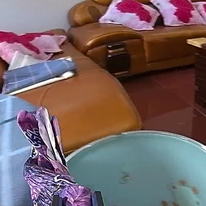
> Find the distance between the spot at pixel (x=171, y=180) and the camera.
The depth is 0.3 m.
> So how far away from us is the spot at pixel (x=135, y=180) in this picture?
The depth is 0.3 m.
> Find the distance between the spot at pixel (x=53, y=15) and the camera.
Its depth is about 2.5 m.
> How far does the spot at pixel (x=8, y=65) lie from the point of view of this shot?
Depth: 1.4 m.
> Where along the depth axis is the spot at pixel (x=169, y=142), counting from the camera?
Approximately 0.3 m.
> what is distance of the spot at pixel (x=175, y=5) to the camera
2.2 m.
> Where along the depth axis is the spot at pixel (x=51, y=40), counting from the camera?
1.9 m from the camera.
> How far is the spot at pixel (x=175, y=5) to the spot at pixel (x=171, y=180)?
Around 2.3 m, point to point.
